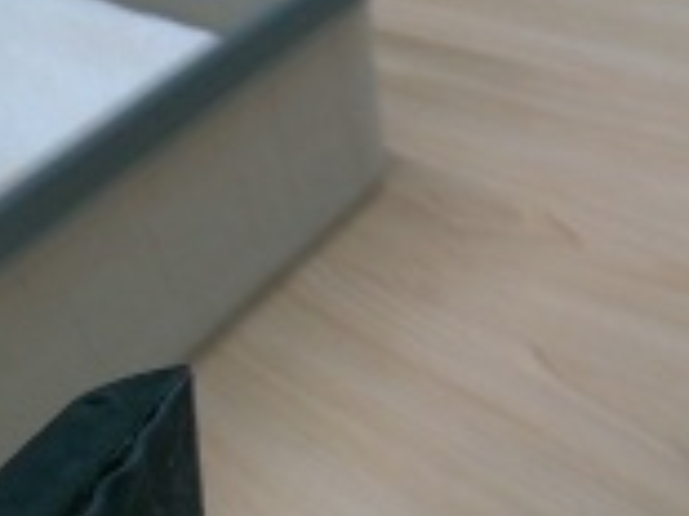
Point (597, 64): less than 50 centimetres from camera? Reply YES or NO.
YES
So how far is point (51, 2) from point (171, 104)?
14.6 centimetres
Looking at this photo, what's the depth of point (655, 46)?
39.9 centimetres
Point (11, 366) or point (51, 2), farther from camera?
point (51, 2)
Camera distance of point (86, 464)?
7.7 centimetres
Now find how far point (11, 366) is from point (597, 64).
26.2 centimetres
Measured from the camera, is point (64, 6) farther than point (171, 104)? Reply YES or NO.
YES
